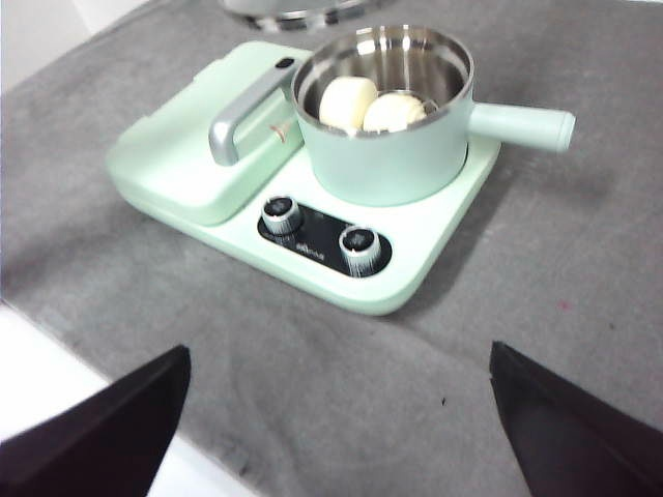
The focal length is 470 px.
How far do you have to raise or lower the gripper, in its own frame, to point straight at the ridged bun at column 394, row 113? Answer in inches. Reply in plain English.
The up/down move of the end effector in its own frame that lines it up with the ridged bun at column 394, row 113 is 1.3 inches up.

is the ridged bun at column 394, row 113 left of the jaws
Nope

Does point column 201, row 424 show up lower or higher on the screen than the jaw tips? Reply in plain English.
In the picture, point column 201, row 424 appears lower than the jaw tips.

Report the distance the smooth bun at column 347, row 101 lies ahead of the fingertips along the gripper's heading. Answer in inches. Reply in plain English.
Looking down the gripper's axis, the fingertips are behind the smooth bun at column 347, row 101 by 13.1 inches.

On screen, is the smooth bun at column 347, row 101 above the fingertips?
Yep.

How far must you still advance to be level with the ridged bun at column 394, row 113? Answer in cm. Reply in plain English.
Along where the gripper points, the separation between its tips and the ridged bun at column 394, row 113 is 31.2 centimetres.

